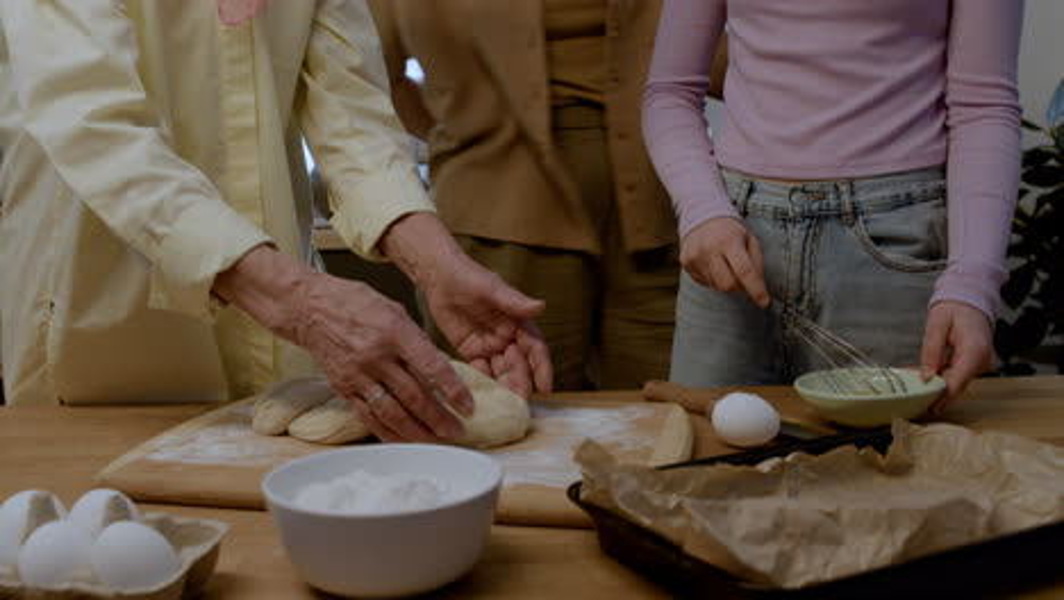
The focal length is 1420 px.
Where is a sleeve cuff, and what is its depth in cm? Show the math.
Location: (198, 257)
Opposite edges: (160, 307), (235, 212)
Size in pixels = sqrt((235 - 160)^2 + (307 - 212)^2) = 121 px
Physical size: about 12.1 cm
Distance from the camera = focal length * physical size / size in pixels = 1420 * 12.1 / 121 = 142.0 cm
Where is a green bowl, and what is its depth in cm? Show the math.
Location: (869, 401)
Opposite edges: (799, 394), (937, 396)
Size in pixels = sqrt((937 - 799)^2 + (396 - 394)^2) = 138 px
Physical size: about 14.4 cm
Distance from the camera = focal length * physical size / size in pixels = 1420 * 14.4 / 138 = 148.2 cm
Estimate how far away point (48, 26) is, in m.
1.472
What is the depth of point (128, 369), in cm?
168.1
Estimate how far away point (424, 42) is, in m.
2.092
